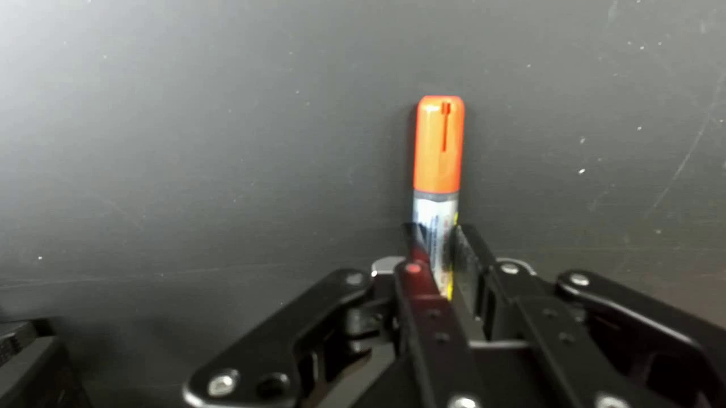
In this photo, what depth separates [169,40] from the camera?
0.525 ft

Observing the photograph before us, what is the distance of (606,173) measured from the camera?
0.595 ft

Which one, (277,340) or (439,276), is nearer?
(277,340)

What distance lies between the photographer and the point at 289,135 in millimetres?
172

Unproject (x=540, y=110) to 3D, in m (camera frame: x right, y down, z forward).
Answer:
(0.073, -0.040, 0.173)

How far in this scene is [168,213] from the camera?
179mm

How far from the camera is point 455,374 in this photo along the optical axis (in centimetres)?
7.6

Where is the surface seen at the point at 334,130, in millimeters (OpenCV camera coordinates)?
(-12, -31, 172)

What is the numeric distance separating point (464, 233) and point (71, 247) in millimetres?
168

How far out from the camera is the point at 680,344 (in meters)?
0.10

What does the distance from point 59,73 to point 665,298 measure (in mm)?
282

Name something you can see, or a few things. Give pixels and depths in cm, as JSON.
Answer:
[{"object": "pen", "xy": [438, 148], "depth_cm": 16.1}]

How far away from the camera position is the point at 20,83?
6.39 inches

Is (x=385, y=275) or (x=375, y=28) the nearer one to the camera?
(x=385, y=275)

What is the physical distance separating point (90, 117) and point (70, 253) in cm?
6.1

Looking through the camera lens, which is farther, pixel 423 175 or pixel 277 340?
pixel 423 175

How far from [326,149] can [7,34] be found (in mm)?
127

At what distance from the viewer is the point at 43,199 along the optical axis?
0.17 metres
